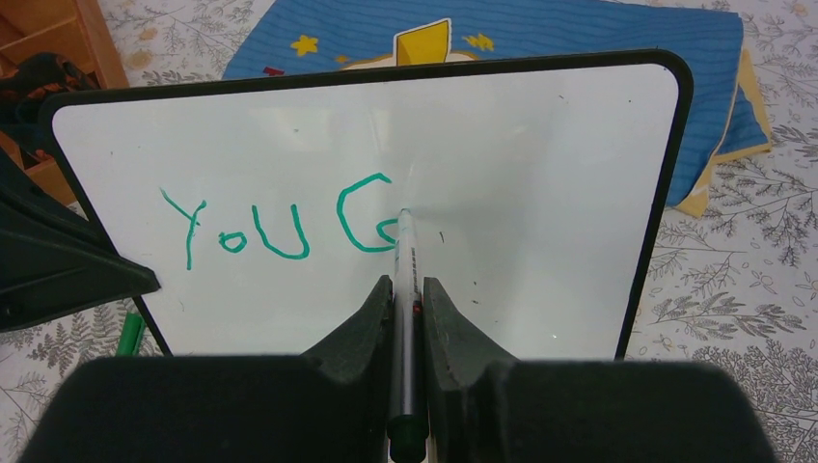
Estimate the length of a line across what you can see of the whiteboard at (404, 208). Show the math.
Actual size ≈ 29.5 cm
Edges: (86, 208), (659, 208)
Apparent size = 659 - 86 = 573 px
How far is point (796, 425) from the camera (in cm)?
28.5
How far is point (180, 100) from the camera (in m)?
0.189
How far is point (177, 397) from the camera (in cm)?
3.2
